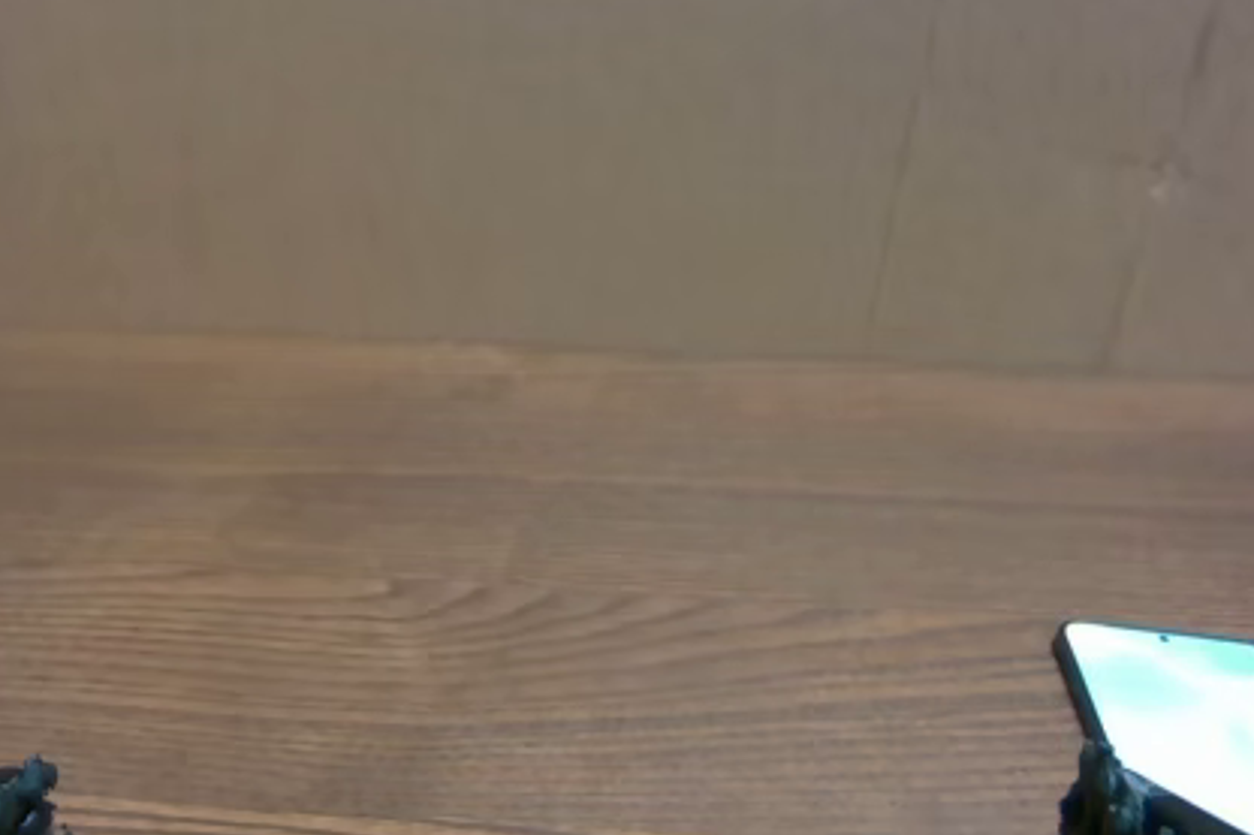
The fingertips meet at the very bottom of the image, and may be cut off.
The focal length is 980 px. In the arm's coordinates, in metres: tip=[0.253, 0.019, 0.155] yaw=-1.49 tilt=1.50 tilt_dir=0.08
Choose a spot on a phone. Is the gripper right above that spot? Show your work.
Phone: pixel (1216, 734)
Going straight down, the gripper lands: below the picture
Gap right in the picture ≈ 0.237 m
Gap up in the picture ≈ 0.174 m
Picture right, in the arm's axes = (cos(yaw), sin(yaw)) = (cos(-1.49), sin(-1.49)) = (0.081, -0.997)
Picture up, in the arm's axes = (-sin(yaw), cos(yaw)) = (0.997, 0.081)
Move = gap right · picture right + gap up · picture up = 0.237 · (0.081, -0.997) + 0.174 · (0.997, 0.081) = (0.193, -0.222) m
Target = tip + move = (0.253, 0.019) + (0.193, -0.222) = (0.446, -0.203) m
Distance to move = √(0.193² + (-0.222)²) = 0.294 m
Lined up (within 0.02 m)? 0.294 ≥ 0.02, so no
